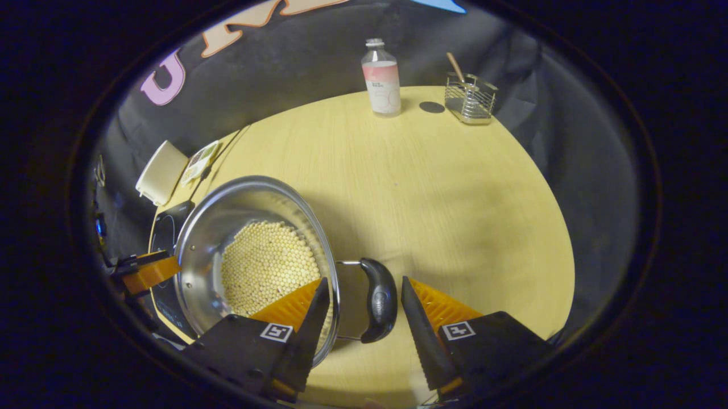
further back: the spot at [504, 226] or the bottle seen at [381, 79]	the bottle seen at [381, 79]
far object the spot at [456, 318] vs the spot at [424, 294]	the spot at [424, 294]
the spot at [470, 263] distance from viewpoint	7.0 inches
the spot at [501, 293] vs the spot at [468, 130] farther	the spot at [468, 130]
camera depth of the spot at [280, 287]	7.6 inches
